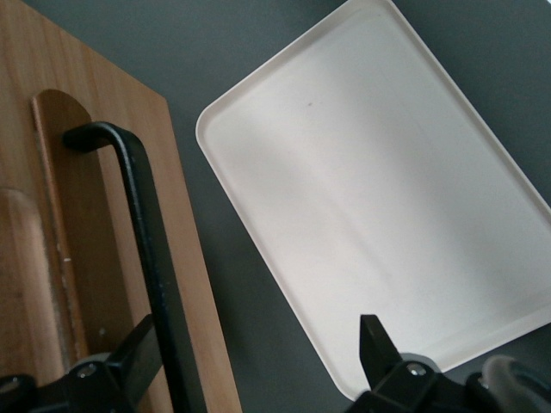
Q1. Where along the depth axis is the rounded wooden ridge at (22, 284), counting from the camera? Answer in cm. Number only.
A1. 11.1

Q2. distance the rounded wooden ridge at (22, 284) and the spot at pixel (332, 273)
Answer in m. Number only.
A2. 0.300

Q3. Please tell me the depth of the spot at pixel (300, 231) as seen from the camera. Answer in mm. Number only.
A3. 381

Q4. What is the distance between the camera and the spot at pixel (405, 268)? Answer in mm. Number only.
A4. 351

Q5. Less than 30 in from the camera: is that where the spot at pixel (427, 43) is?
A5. yes

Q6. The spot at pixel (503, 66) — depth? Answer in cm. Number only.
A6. 34.0

